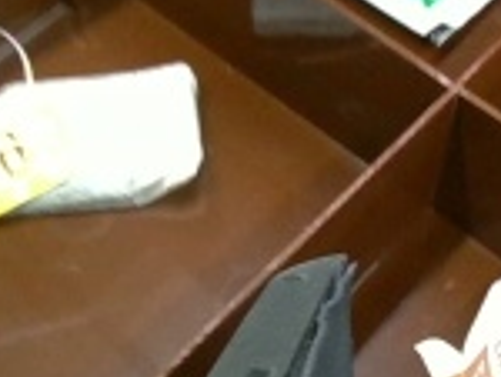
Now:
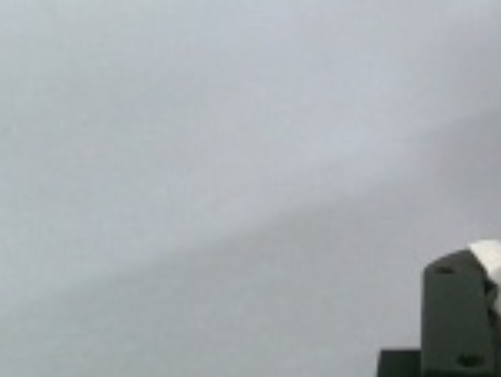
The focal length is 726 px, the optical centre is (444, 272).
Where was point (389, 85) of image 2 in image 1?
out of view
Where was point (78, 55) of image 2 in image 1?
out of view
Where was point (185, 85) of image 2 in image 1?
out of view
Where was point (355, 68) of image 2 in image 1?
out of view
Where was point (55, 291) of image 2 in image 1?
out of view
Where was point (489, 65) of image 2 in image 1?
out of view
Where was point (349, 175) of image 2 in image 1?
out of view
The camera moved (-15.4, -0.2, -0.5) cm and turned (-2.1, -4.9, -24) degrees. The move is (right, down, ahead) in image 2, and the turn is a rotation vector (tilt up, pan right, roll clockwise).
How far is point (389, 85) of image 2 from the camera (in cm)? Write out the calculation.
Match in image 1: out of view, so can't triangulate
Estimated depth ≈ 17.0 cm
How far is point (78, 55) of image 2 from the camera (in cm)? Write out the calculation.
Match in image 1: out of view, so can't triangulate
Estimated depth ≈ 15.5 cm
